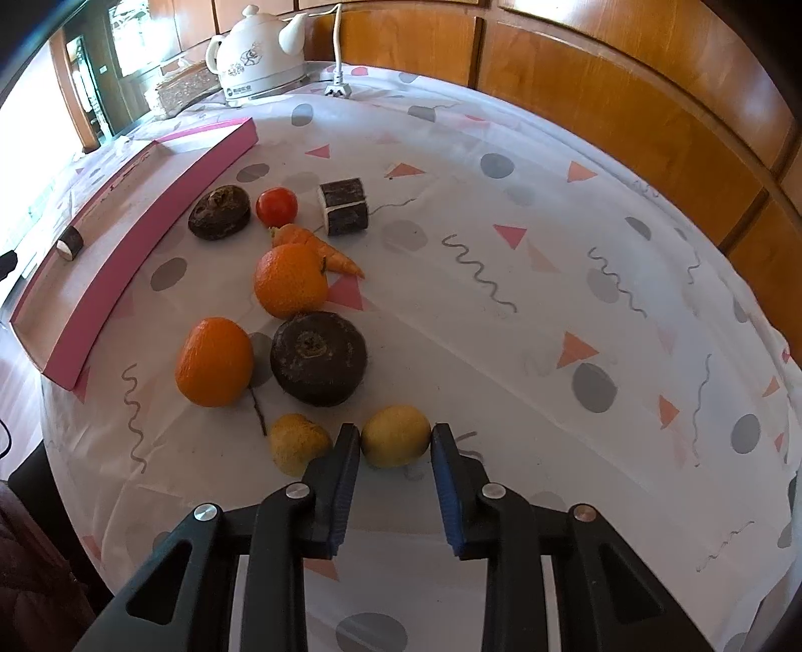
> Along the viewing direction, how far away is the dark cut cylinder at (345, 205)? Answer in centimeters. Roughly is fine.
16
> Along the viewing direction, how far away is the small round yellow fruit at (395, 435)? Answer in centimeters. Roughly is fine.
11
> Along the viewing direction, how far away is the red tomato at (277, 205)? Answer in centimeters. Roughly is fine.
17
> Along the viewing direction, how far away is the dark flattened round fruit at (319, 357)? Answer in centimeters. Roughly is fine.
13
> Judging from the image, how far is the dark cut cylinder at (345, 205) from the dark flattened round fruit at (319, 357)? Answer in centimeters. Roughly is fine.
9
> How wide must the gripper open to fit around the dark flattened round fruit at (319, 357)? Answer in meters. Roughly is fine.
0.04
